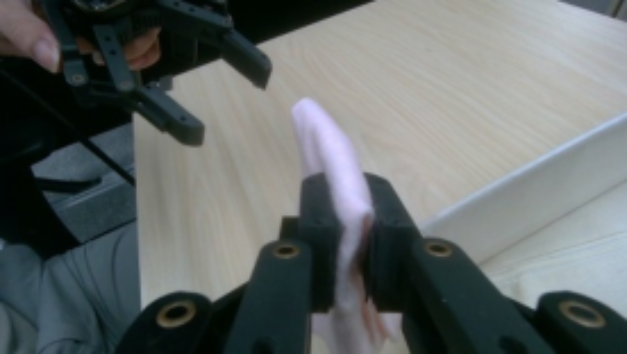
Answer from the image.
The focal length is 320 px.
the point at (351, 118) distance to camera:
35.7 centimeters
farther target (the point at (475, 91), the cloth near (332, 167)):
the point at (475, 91)
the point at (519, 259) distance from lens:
22.3 centimeters
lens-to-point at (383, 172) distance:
30.0 centimeters
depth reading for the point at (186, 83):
47.5 centimeters
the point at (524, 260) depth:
22.1 centimeters
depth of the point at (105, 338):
31.8 centimeters
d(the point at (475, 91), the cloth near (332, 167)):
32.1 centimeters
